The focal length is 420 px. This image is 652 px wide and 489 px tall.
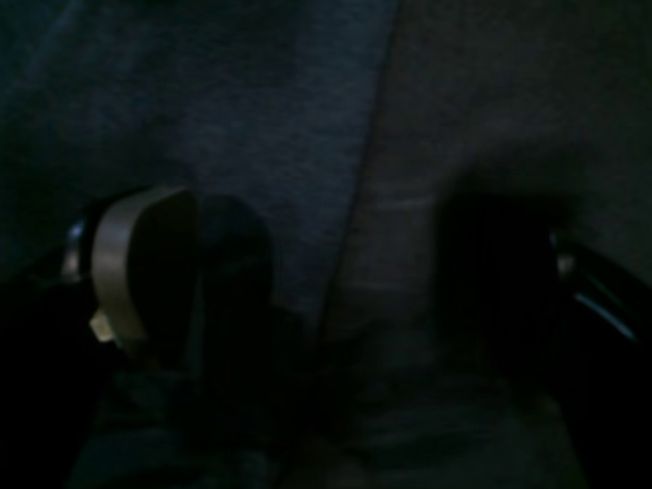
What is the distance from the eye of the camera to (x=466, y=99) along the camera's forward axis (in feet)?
0.31

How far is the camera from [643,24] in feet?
0.34

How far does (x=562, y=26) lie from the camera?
0.340 feet

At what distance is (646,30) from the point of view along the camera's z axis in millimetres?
102
